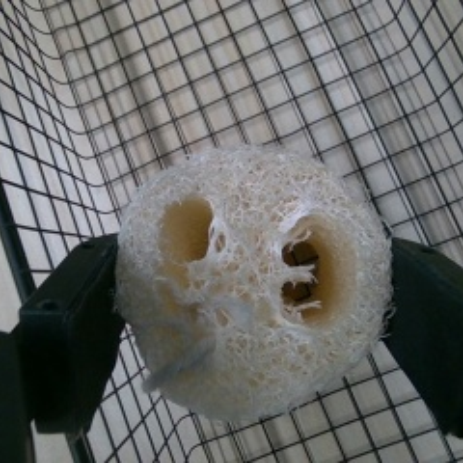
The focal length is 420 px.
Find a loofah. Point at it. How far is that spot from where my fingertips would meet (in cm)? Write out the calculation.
Where the fingertips would meet: at (242, 255), depth ≈ 11.2 cm
Loofah: at (253, 284), depth ≈ 8.0 cm
Forward = object depth - fingertip depth = 8.0 - 11.2 = -3.2 cm
Right of the fingertips ≈ 0.0 cm
Down from the fingertips ≈ 0.4 cm
Total distance = √(forward² + right² + down²) = √((-3.2)² + 0.0² + 0.4²) = 3.2 cm
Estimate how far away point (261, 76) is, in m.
0.18
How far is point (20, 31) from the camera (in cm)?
19.9
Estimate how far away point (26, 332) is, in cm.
6.7
